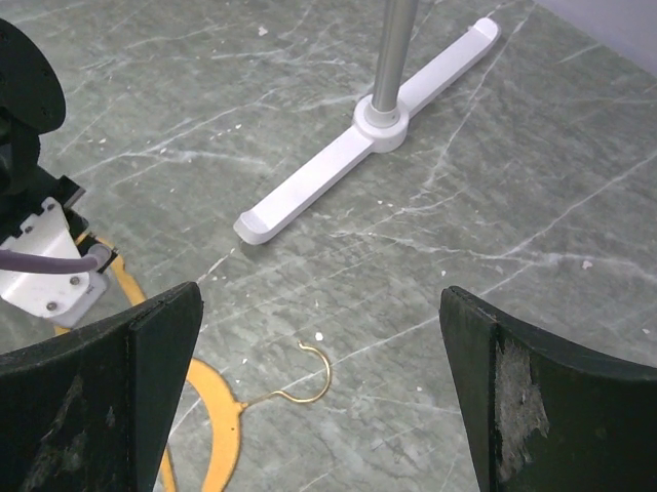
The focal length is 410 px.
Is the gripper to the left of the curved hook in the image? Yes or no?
no

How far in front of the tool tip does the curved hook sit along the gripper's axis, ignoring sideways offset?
7.0 centimetres

